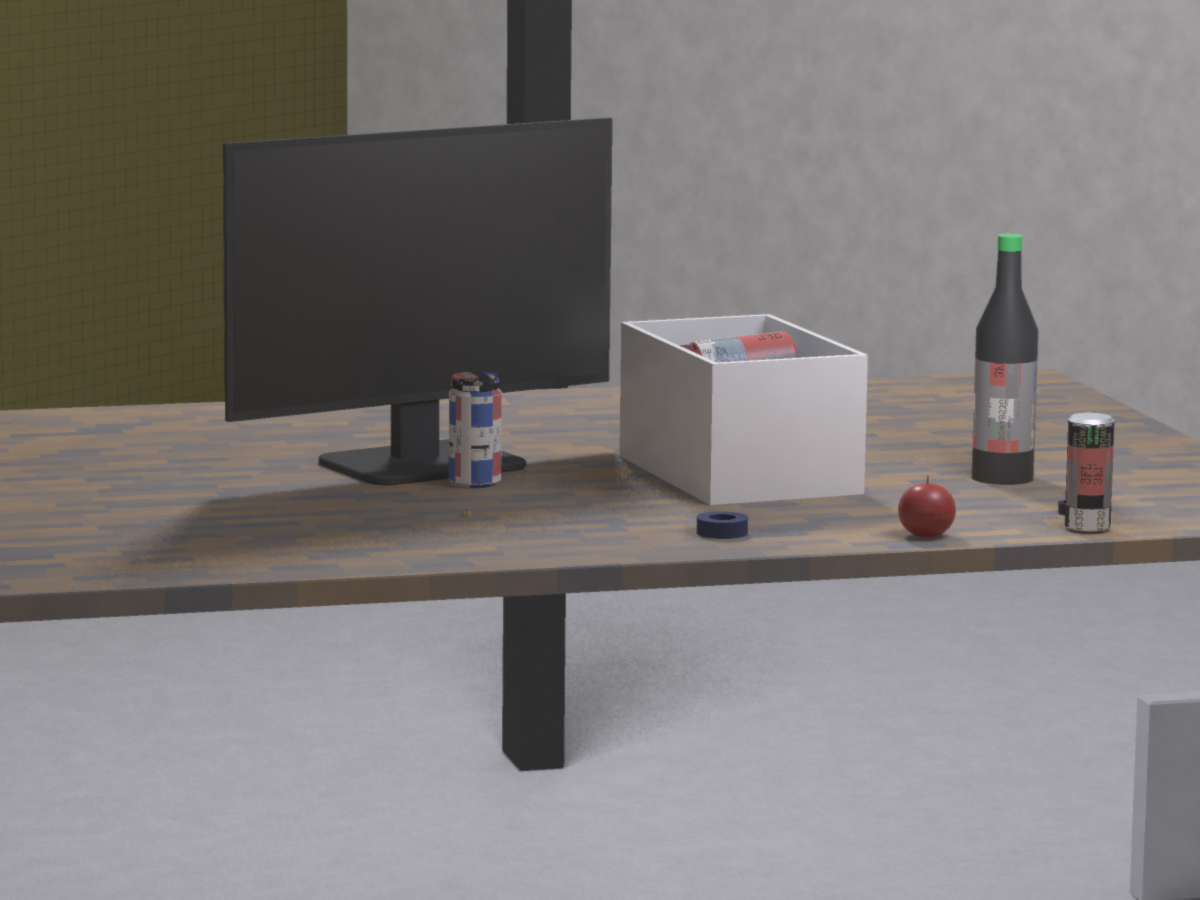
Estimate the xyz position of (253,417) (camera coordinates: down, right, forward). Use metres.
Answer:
(-0.039, -0.416, 4.956)

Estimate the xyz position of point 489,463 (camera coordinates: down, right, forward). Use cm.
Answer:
(1.6, -13.3, 496.7)

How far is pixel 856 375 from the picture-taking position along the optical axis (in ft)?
16.183

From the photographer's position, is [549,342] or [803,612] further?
[803,612]

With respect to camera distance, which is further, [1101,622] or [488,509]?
[1101,622]

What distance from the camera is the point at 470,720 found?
279.41 inches

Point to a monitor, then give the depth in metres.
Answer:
(414, 275), 5.041 metres

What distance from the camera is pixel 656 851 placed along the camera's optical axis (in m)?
6.367

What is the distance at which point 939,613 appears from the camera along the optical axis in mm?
7888

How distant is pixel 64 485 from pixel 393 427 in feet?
1.368

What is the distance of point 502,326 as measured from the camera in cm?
512.2

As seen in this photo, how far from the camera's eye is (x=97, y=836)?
6.409 m

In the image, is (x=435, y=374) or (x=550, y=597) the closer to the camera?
(x=435, y=374)

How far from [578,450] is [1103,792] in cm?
181.7

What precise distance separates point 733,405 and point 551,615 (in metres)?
1.909

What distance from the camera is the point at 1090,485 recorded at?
15.590 feet

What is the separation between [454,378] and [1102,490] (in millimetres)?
791

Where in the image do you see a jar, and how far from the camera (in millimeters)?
(475, 430), 4953 millimeters

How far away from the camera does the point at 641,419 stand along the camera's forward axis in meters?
5.092
